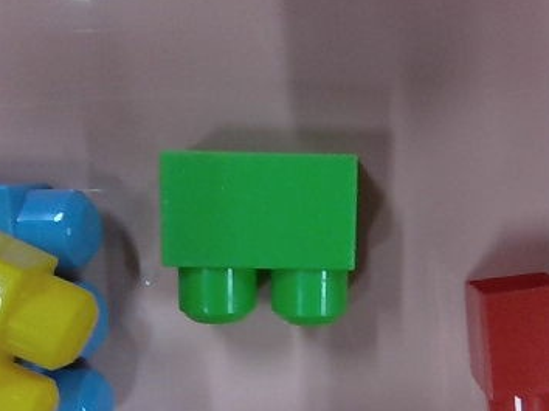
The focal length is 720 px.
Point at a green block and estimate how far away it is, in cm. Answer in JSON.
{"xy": [241, 214], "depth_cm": 23.8}
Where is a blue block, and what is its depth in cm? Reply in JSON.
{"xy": [58, 222], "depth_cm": 24.3}
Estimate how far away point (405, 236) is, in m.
0.283
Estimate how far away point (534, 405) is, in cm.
26.1
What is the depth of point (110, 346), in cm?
28.8
